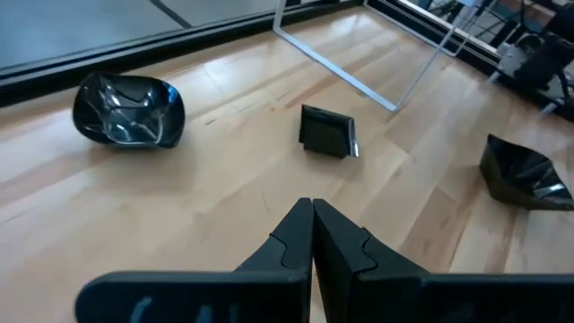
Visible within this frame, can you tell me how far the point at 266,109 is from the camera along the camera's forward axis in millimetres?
326

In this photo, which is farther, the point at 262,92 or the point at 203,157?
the point at 262,92

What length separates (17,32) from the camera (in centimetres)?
156.3

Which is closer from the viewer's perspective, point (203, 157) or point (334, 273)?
point (334, 273)

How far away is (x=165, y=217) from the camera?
216mm

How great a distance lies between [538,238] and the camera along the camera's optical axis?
12.10 inches

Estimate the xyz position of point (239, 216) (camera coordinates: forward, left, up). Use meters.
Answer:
(0.233, 0.040, -0.042)

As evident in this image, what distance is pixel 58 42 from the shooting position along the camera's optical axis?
1.597 metres

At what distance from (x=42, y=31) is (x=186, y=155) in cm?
201.5

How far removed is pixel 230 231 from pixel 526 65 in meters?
0.619

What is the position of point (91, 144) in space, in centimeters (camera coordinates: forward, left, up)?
(24.0, 16.4, 1.7)

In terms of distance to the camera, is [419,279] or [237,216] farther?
[237,216]

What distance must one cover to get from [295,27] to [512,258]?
0.429 metres

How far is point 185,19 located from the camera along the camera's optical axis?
208.5 cm

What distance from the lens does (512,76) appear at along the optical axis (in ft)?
1.769

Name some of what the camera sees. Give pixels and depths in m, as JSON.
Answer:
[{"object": "square plate", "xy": [327, 131], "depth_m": 0.319}]

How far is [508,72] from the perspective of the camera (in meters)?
0.543

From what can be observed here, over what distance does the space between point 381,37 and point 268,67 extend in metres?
0.291
